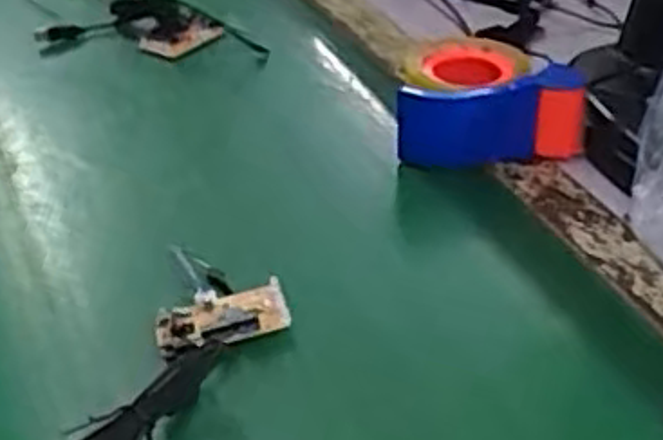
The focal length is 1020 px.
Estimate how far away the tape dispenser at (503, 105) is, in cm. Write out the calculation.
Edges: (395, 105), (587, 105)
Real size ≈ 14.9 cm
Size in the image = 587 − 395 = 192 px
Depth = focal length × real size ÷ size in the image = 1020 × 14.9 ÷ 192 = 79.2 cm
